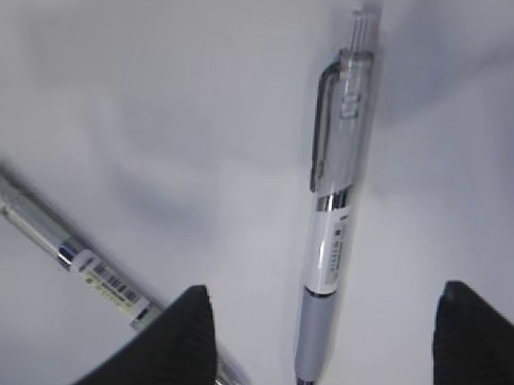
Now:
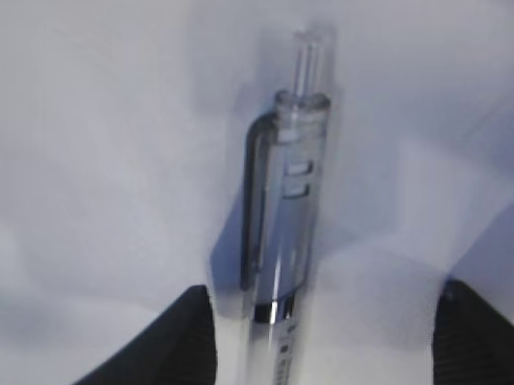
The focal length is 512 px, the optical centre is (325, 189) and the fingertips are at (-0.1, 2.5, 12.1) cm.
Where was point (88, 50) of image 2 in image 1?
[215, 1]
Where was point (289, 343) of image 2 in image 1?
[341, 229]
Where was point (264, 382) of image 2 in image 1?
[322, 258]
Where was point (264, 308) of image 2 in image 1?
[324, 199]
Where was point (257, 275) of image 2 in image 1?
[321, 174]
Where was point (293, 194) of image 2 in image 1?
[347, 115]
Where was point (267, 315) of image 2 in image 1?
[325, 205]
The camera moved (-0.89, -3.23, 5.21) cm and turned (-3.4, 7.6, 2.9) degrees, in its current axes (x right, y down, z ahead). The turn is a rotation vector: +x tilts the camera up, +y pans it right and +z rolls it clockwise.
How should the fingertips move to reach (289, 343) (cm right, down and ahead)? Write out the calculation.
In image 1: (341, 229)
Lens distortion: small
Corrected for the turn = (341, 229) rotated by (3.4, -7.6, -2.9) degrees = (274, 199)
Disparity in y = 199 - 343 = -144 px
Pixels from centre = 199 - 189 = 10 px
Depth = (focal length * move down - pixels from centre * move ahead) / disparity = (512 * (-3.23) - 10 * 5.21) / (-144) = (-1653.76 - 52.1) / (-144) = -1705.86 / (-144) = 11.8 cm
Right of the camera = (x - centre x) * depth / focal length = (289 - 325) * 11.8 / 512 = -0.8 cm
Down from the camera = (y - centre y) * depth / focal length = (343 - 189) * 11.8 / 512 = 3.5 cm
From the fingertips = (right, down, depth) - fingertips = (-0.8, 3.5, 11.8) - (-0.1, 2.5, 12.1) = (-0.7, 1.0, -0.3) cm
Between the fingers? yes
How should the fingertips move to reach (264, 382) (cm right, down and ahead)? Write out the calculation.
In image 1: (322, 258)
Lens distortion: small
Corrected for the turn = (322, 258) rotated by (3.4, -7.6, -2.9) degrees = (257, 230)
Disparity in y = 230 - 382 = -152 px
Pixels from centre = 230 - 189 = 41 px
Depth = (focal length * move down - pixels from centre * move ahead) / disparity = (512 * (-3.23) - 41 * 5.21) / (-152) = (-1653.76 - 213.61) / (-152) = -1867.37 / (-152) = 12.3 cm
Right of the camera = (x - centre x) * depth / focal length = (264 - 325) * 12.3 / 512 = -1.5 cm
Down from the camera = (y - centre y) * depth / focal length = (382 - 189) * 12.3 / 512 = 4.6 cm
From the fingertips = (right, down, depth) - fingertips = (-1.5, 4.6, 12.3) - (-0.1, 2.5, 12.1) = (-1.4, 2.1, 0.2) cm
Between the fingers? no
